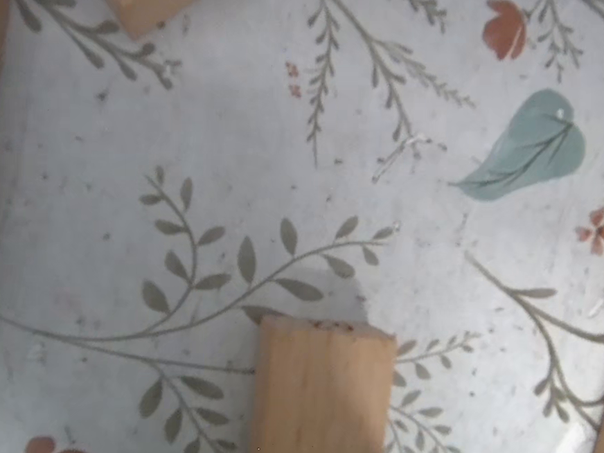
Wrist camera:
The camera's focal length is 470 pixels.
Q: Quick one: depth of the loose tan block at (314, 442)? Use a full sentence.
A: The loose tan block at (314, 442) sits 77 millimetres from the camera.
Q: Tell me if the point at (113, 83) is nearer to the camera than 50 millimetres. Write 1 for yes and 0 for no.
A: 0
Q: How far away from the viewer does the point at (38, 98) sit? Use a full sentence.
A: The z-distance from the camera to the point at (38, 98) is 84 millimetres.
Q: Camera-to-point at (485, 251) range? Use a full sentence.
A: The distance between the lens and the point at (485, 251) is 105 millimetres.
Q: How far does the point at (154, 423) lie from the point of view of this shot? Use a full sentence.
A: The z-distance from the camera to the point at (154, 423) is 88 millimetres.
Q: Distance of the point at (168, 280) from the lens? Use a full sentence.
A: Seen from the camera, the point at (168, 280) lies at a depth of 89 millimetres.
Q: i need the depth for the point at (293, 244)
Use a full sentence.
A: The point at (293, 244) has a depth from the camera of 95 millimetres.
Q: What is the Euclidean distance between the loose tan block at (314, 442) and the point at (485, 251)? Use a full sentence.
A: The vector from the loose tan block at (314, 442) to the point at (485, 251) has a length of 56 millimetres.
